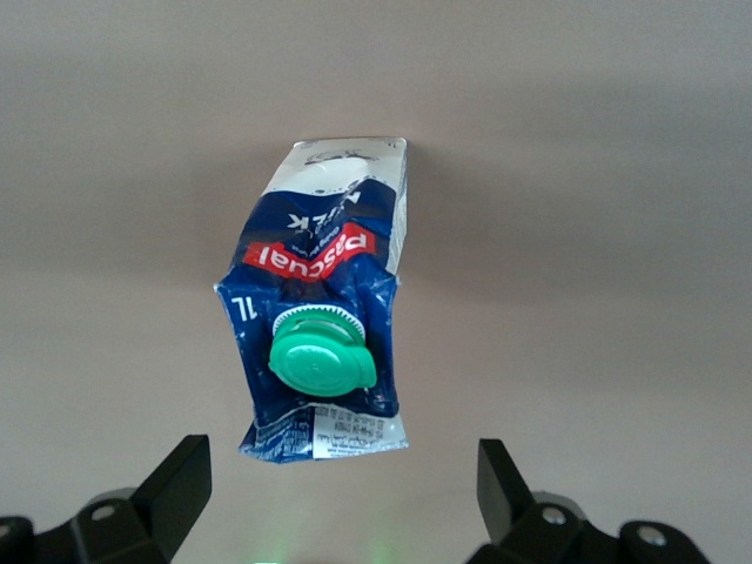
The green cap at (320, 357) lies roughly 4 centimeters from the fingertips.
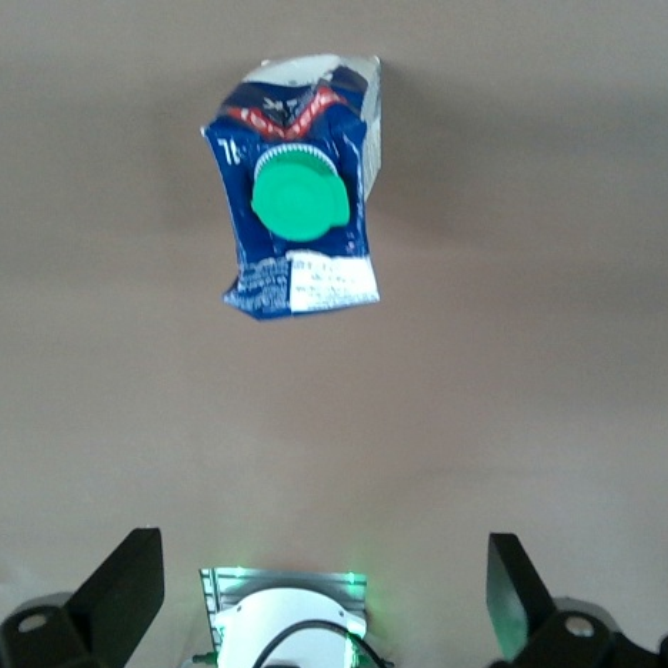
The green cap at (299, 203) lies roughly 12 centimeters from the fingertips.
